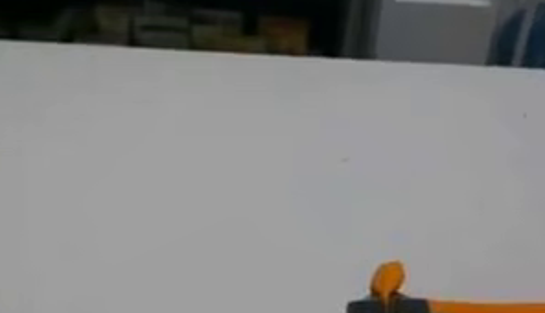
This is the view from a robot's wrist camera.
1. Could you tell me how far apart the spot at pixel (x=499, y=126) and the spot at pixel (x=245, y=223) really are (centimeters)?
18.5 cm.
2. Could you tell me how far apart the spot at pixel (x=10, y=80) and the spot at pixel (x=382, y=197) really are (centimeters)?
24.7 cm.
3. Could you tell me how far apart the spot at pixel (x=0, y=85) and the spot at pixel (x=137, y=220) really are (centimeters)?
15.6 cm.
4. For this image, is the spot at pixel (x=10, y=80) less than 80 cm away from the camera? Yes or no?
Yes.
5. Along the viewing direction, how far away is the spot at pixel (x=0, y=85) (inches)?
15.7 in.
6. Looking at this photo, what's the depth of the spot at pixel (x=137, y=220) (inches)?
12.0 in.
